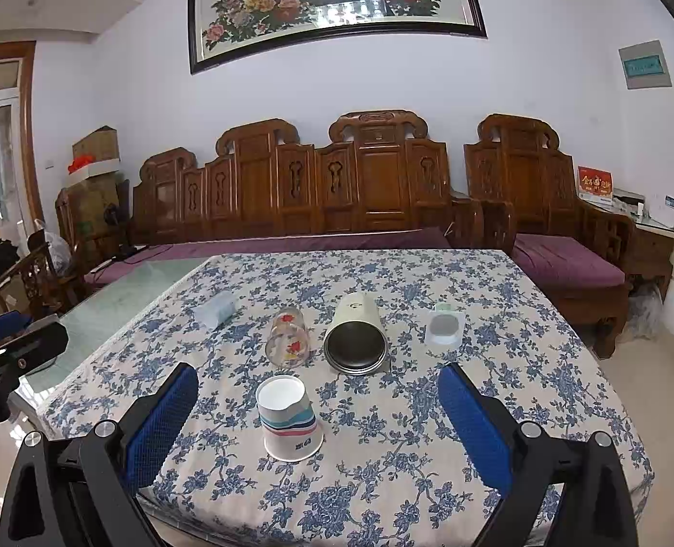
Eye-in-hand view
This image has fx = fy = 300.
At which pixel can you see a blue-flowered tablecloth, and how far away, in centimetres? (416, 480), 25.0 centimeters
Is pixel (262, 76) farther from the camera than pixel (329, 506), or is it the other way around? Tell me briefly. Pixel (262, 76), by depth.
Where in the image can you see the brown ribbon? There isn't a brown ribbon in this view.
